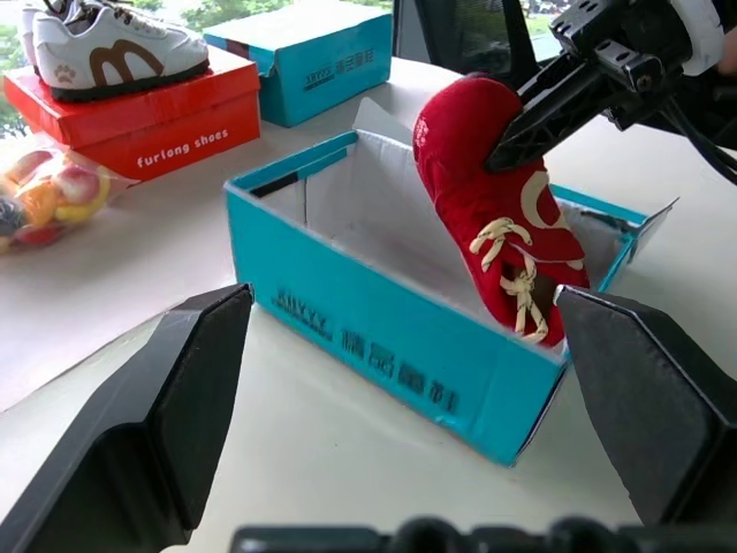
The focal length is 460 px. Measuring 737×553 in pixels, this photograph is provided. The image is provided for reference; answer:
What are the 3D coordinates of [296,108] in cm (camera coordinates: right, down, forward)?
(-8.1, -19.1, 50.9)

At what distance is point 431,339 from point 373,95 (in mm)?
462

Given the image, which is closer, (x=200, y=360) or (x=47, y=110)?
(x=200, y=360)

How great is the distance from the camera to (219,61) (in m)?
0.451

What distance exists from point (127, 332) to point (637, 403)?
306 mm

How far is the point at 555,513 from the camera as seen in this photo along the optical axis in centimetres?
22.3

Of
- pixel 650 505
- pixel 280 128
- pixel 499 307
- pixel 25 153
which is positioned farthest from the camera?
pixel 280 128

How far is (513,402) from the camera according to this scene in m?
0.207

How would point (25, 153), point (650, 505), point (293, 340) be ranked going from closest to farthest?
point (650, 505), point (293, 340), point (25, 153)

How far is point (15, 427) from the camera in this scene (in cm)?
25.1

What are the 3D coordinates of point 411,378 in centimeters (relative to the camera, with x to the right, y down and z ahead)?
(2.3, 5.4, 24.4)

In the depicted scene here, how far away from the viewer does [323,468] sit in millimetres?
239

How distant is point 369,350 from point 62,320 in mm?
215

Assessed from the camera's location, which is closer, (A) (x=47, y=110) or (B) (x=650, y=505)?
(B) (x=650, y=505)

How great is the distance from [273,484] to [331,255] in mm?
122

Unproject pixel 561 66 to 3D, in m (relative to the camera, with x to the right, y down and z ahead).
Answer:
(0.106, -0.117, 0.247)

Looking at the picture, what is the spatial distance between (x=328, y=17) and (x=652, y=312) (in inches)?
23.08

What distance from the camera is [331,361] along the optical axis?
11.31 inches

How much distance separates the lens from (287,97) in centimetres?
49.3

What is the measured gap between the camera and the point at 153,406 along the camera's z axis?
6.2cm

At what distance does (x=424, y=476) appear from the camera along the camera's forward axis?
0.237 metres

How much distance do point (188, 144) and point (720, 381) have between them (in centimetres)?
45.8

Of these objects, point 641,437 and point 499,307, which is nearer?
point 641,437
